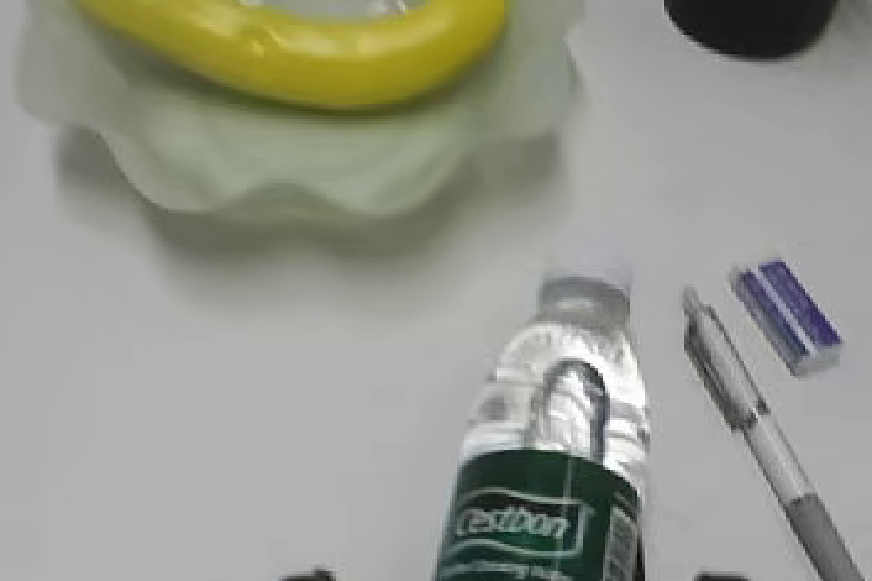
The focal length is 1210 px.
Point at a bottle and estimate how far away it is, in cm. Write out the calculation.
Location: (547, 532)
Endpoints: (451, 509), (642, 549)
Size in pixels = √((642 - 451)² + (549 - 509)²) = 195 px
True size ≈ 5.8 cm
Distance = focal length × true size / size in pixels = 1210 × 5.8 / 195 = 36.0 cm
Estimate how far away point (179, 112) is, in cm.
49.5
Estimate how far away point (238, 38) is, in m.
0.473
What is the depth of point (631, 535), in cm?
36.0
